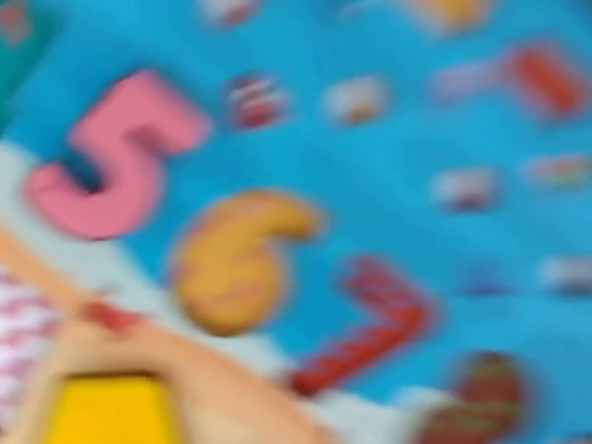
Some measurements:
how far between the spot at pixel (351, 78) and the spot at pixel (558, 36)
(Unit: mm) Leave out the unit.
63
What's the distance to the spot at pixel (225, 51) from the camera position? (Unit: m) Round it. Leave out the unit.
0.29
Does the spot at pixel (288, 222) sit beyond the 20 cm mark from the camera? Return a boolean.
true
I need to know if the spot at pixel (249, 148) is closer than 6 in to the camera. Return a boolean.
false
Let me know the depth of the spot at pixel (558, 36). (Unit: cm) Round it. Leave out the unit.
31
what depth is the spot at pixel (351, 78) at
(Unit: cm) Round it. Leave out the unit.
30
